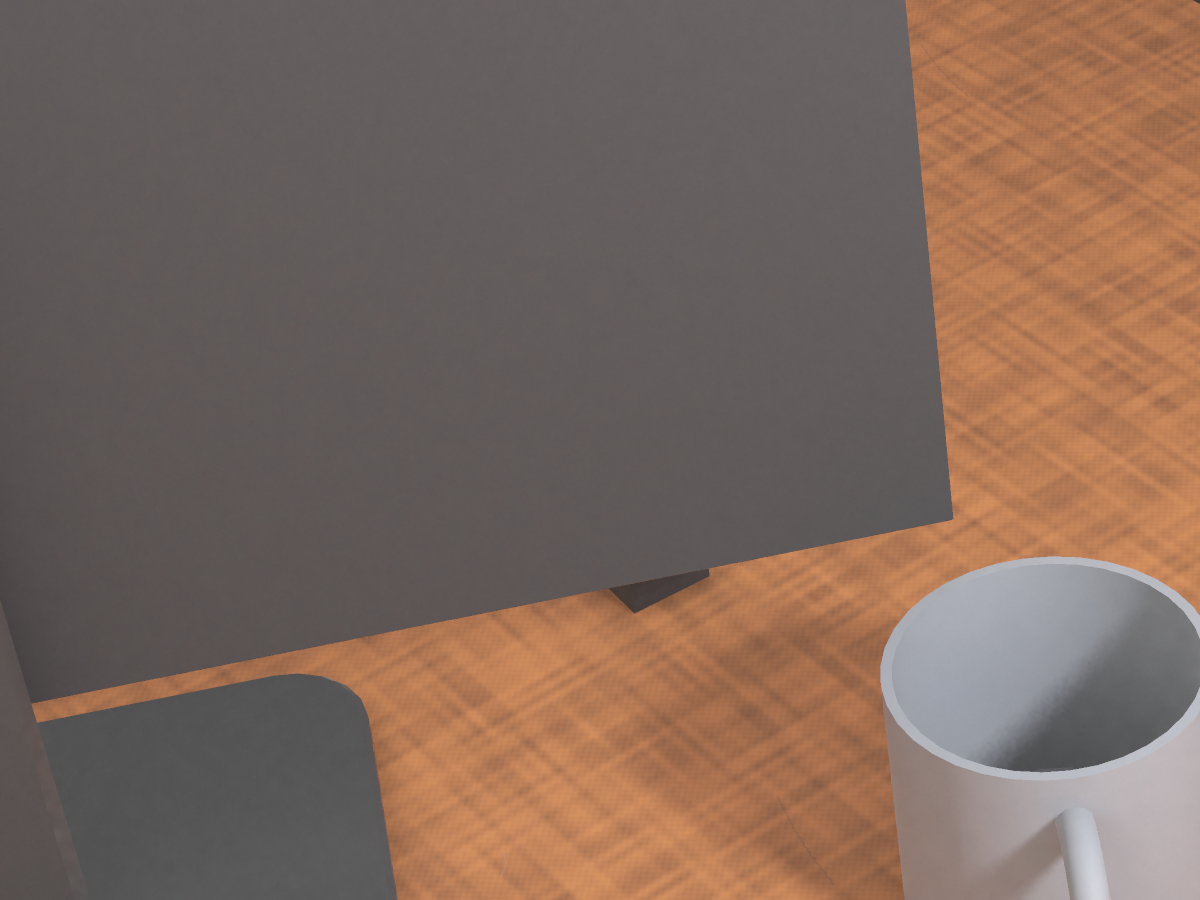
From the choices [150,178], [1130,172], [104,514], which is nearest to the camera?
[150,178]

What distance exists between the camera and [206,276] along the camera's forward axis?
36.00 inches

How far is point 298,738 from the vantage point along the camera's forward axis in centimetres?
108.4

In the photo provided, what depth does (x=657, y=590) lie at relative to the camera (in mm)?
1122

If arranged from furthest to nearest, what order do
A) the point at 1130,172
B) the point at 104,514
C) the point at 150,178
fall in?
the point at 1130,172, the point at 104,514, the point at 150,178

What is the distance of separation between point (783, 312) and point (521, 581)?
0.104 m

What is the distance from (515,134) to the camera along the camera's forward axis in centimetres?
90.3

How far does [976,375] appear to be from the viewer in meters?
1.193

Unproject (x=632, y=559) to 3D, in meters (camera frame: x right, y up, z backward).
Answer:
(0.009, -0.029, -0.988)

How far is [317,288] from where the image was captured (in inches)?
36.28

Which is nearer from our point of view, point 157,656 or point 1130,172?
point 157,656

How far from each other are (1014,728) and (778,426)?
0.407 ft

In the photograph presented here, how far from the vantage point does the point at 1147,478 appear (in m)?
1.142

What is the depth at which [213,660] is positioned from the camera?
98.7cm

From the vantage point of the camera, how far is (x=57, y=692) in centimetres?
98.6

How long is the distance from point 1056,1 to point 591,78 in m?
0.498

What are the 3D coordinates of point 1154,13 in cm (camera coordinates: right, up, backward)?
(19.9, 15.7, -134.5)

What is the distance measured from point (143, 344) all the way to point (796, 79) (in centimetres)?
17.3

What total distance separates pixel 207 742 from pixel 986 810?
0.837ft

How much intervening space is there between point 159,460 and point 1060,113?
1.523 feet

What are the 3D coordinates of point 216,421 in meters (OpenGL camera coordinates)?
(-0.096, 0.007, -0.941)

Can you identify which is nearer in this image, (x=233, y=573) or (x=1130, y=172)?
(x=233, y=573)
